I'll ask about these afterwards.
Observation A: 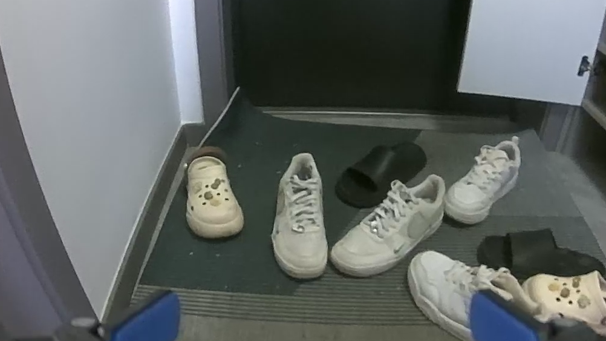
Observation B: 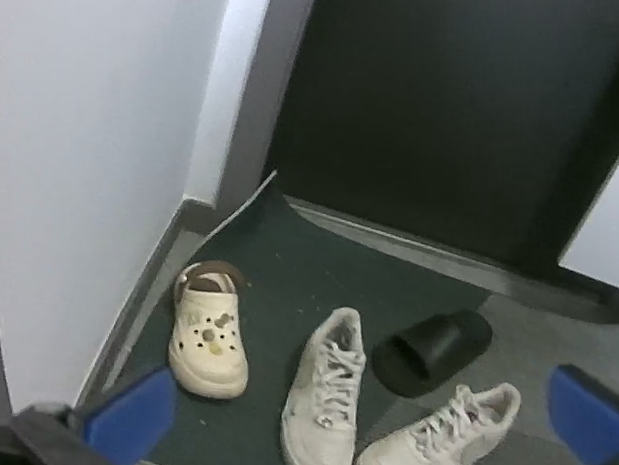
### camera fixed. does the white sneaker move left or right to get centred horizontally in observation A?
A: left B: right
A

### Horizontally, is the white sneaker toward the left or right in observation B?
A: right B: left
A

